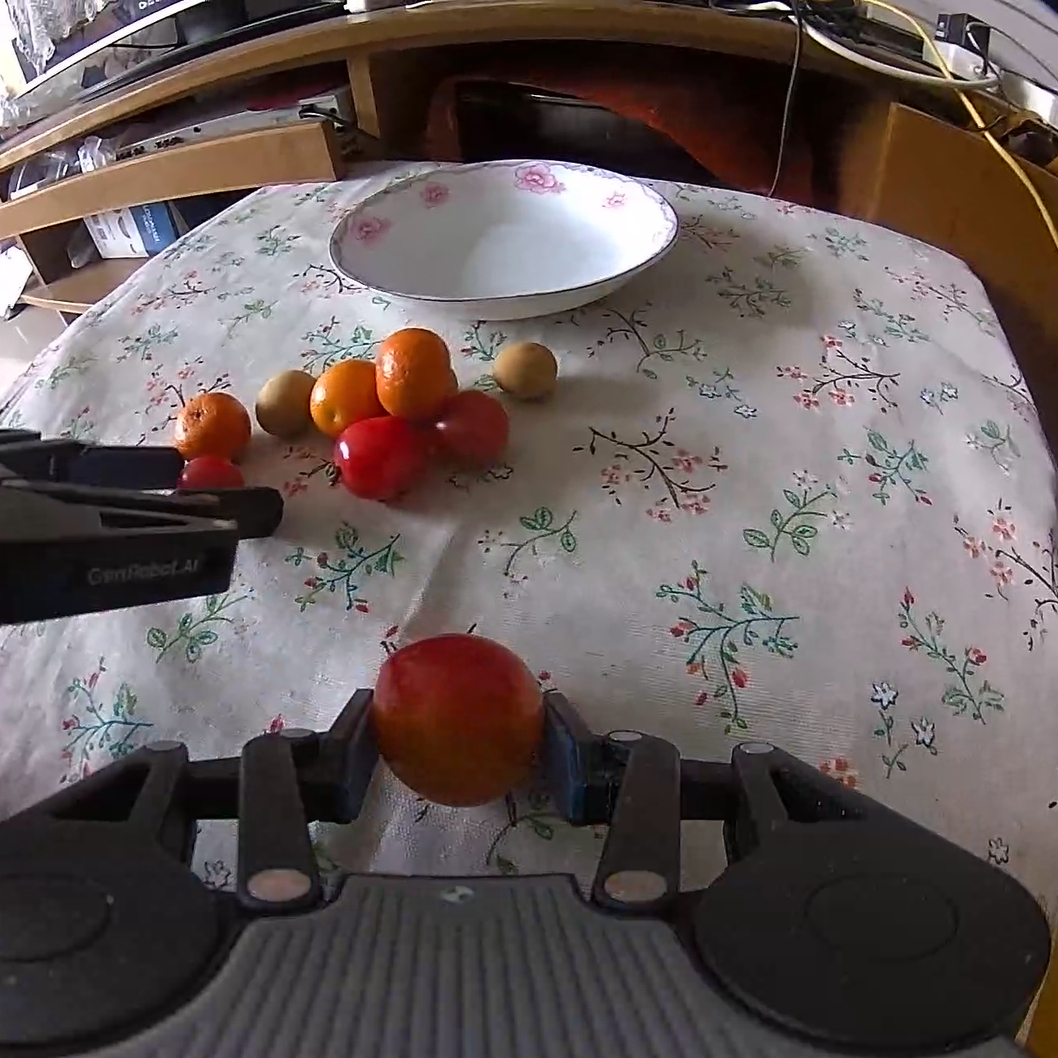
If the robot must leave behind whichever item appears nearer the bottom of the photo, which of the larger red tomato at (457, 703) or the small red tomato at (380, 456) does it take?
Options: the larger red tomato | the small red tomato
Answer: the small red tomato
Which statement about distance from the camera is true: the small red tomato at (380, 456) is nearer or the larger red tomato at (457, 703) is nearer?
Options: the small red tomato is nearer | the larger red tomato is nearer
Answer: the larger red tomato is nearer
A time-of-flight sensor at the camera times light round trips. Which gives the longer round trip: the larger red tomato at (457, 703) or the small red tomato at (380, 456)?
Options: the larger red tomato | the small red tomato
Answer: the small red tomato
